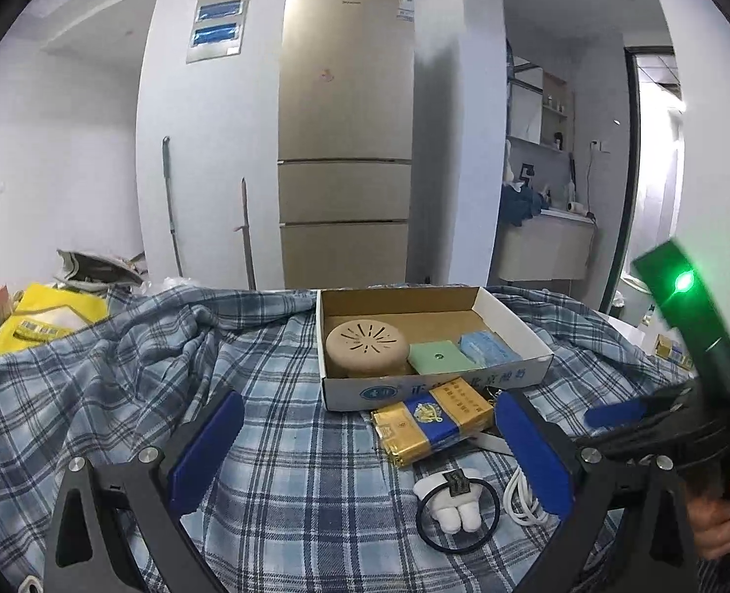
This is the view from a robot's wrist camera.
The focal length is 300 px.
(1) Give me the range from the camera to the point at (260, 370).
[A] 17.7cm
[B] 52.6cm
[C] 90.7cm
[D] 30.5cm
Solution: D
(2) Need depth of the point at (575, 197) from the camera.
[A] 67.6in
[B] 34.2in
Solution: A
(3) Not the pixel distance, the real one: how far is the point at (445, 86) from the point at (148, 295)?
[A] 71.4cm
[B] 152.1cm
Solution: B
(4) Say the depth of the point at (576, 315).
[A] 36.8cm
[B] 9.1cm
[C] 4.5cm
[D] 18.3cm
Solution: A
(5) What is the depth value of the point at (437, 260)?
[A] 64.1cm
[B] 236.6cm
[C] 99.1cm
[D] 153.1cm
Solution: D
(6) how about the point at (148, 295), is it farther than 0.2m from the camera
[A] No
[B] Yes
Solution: B
